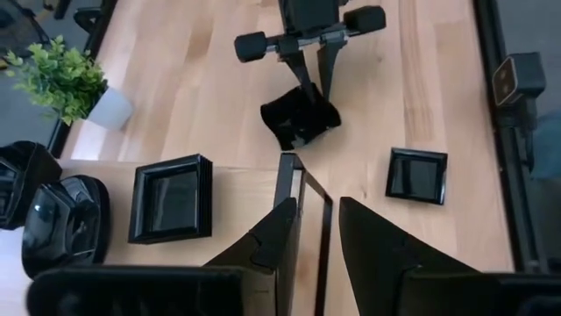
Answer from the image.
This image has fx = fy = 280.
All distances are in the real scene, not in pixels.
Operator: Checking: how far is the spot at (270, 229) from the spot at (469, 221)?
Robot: 31.6 centimeters
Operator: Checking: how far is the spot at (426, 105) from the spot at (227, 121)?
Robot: 28.4 centimeters
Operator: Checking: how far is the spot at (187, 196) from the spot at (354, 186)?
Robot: 21.1 centimeters
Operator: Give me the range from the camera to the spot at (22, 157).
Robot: 27.2 centimeters
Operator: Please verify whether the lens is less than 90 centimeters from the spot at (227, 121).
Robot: yes
